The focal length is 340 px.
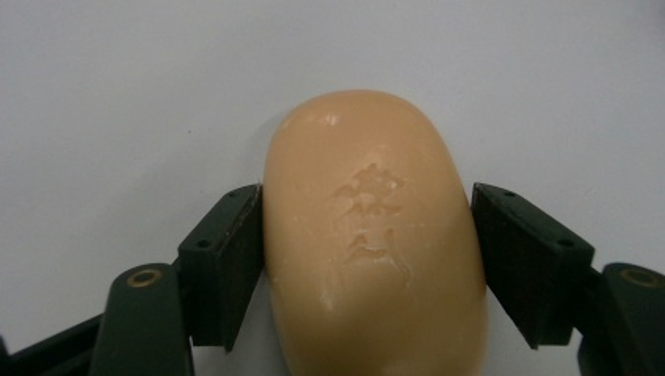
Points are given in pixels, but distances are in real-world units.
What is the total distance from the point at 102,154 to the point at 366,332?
0.11 meters

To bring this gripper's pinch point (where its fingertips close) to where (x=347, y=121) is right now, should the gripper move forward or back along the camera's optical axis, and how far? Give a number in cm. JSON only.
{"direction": "back", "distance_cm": 2.6}

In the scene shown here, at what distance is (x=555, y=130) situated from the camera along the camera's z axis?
0.413ft

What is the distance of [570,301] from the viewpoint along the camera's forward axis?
6.7cm

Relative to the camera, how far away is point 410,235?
0.08 m

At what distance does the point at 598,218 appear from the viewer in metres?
0.12

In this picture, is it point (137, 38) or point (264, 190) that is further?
point (137, 38)

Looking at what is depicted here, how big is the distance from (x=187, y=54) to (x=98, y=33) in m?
0.04

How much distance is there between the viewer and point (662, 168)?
0.401 ft

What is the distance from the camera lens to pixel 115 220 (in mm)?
109

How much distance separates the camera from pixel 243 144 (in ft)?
0.39

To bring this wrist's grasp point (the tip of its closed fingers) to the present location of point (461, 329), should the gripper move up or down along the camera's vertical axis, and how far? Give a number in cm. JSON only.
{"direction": "down", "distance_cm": 2.3}

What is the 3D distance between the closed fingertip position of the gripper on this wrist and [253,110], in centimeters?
5.4

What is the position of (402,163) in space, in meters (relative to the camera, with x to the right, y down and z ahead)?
(0.017, -0.006, 0.082)

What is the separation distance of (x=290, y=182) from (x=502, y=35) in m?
0.12

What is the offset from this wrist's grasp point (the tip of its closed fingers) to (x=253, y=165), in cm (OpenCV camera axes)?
(-3.7, -1.5, 0.3)

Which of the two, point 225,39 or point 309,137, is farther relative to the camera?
point 225,39

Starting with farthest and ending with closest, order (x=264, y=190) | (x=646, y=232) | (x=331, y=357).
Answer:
1. (x=646, y=232)
2. (x=264, y=190)
3. (x=331, y=357)

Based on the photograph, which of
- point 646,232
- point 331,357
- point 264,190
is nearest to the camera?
point 331,357

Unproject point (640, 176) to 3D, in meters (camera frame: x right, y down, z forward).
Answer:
(0.110, -0.004, 0.121)

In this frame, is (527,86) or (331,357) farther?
(527,86)

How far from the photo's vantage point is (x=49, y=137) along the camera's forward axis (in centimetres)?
11.7

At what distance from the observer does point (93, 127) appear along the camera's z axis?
0.12m

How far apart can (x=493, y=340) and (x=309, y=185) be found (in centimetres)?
7.5

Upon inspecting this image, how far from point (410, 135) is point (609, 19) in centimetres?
12.9

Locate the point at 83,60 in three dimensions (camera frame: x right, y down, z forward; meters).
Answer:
(-0.095, -0.049, 0.128)

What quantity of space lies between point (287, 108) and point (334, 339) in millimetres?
83
